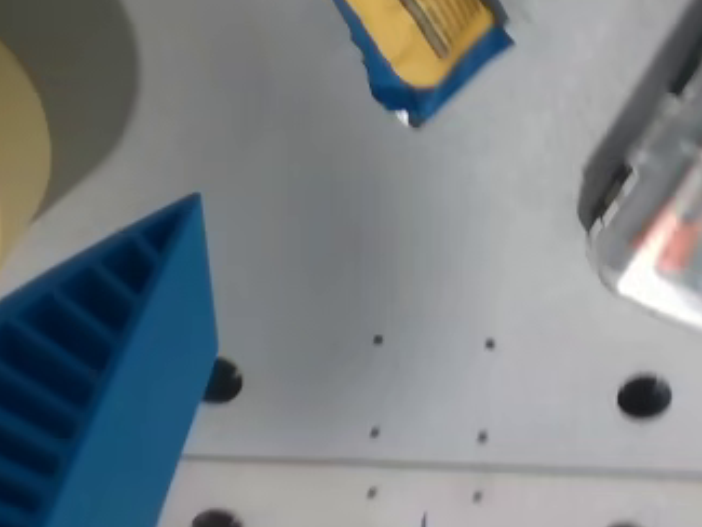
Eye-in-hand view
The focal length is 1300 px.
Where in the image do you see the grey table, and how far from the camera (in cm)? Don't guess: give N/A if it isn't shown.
(x=426, y=392), 42.9 cm
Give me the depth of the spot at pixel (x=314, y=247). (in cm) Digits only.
40.8
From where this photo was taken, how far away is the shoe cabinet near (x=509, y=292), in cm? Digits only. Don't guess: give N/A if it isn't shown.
N/A
